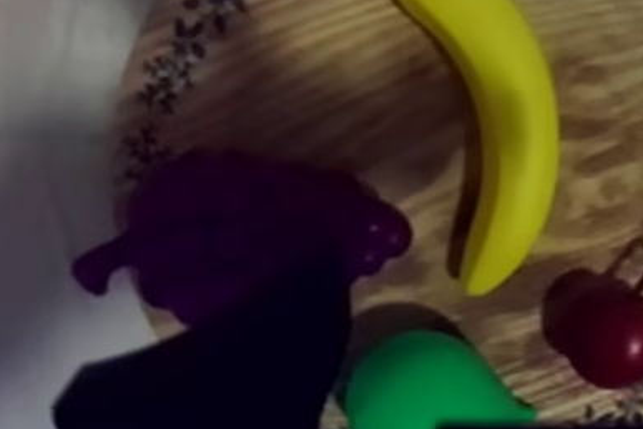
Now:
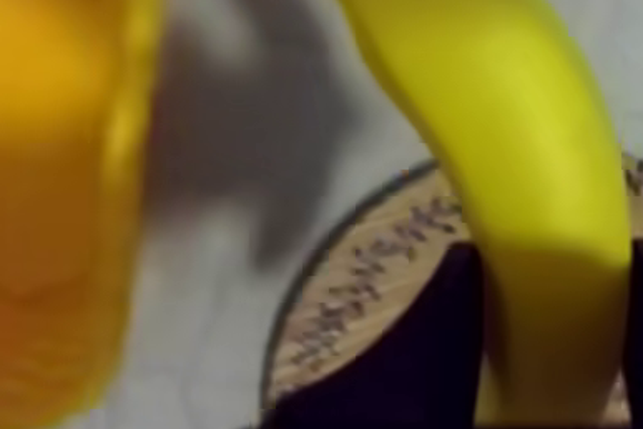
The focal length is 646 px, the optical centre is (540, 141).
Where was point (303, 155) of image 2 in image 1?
out of view
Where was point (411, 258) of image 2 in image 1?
out of view
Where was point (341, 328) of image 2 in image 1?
[203, 52]
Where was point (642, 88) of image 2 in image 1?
out of view
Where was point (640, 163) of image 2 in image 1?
out of view
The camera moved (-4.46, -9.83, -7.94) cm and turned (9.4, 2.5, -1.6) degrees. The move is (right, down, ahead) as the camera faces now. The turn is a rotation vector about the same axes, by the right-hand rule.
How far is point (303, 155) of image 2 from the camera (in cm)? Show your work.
Same point in image 1: out of view, so can't triangulate
Estimated depth ≈ 31.6 cm
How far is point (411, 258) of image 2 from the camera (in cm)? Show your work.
Same point in image 1: out of view, so can't triangulate
Estimated depth ≈ 32.5 cm
